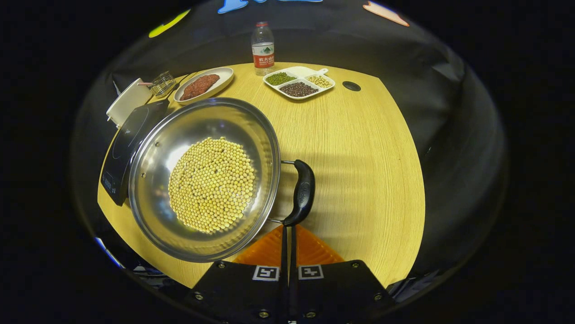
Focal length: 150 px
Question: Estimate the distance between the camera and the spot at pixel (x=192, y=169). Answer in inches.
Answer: 8.6

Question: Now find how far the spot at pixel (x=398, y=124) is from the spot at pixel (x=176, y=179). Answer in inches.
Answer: 19.9

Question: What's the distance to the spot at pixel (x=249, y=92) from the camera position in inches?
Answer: 13.3

